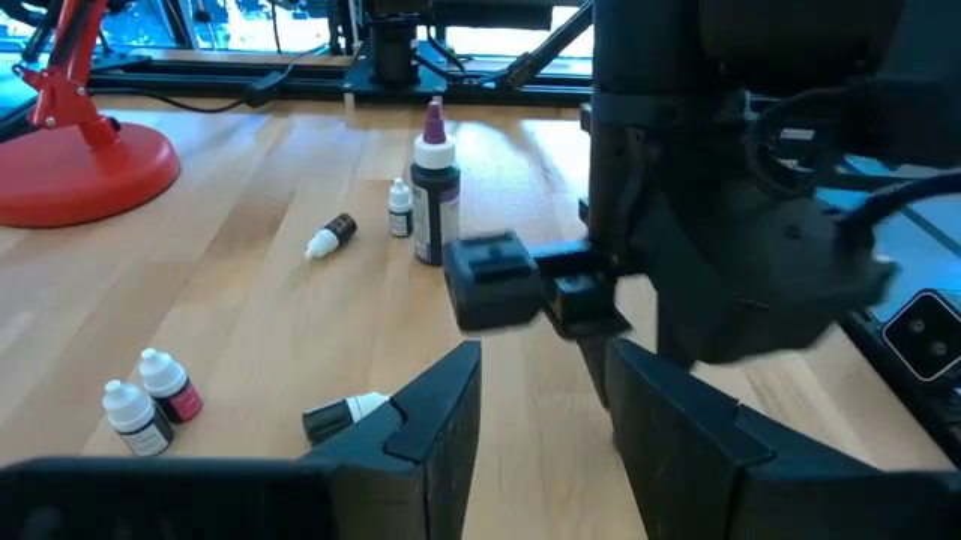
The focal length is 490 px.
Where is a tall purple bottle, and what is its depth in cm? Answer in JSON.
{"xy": [436, 173], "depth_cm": 32.3}
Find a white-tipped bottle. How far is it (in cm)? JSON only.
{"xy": [135, 417], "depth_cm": 22.8}
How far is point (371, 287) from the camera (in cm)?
35.2
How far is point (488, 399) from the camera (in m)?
0.283
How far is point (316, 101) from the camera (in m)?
0.602
